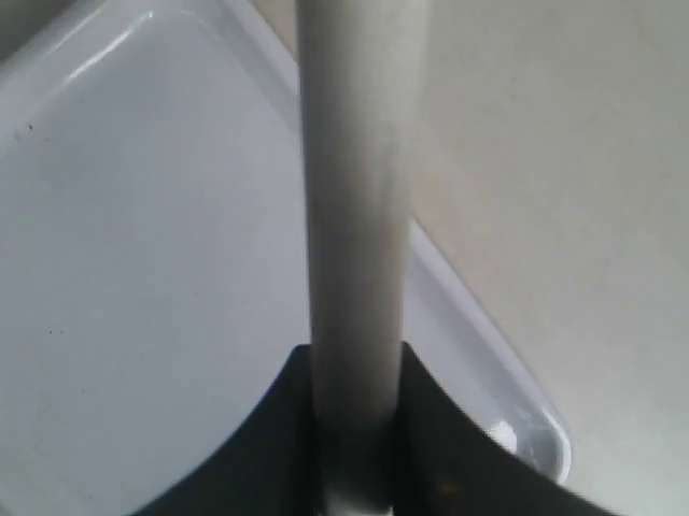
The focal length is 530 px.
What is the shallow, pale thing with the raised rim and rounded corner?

It looks like a shallow tray or bin.

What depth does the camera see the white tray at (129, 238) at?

0.199 m

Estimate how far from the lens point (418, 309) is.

0.211 m

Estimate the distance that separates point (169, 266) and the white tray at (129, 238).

0.018 m

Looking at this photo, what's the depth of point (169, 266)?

0.202 m

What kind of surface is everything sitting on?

It's a plain, smooth-looking beige surface.

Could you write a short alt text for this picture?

A blurry close-up from a robot's camera, with a long grey bar crossing in front of a pale tray on a beige surface.

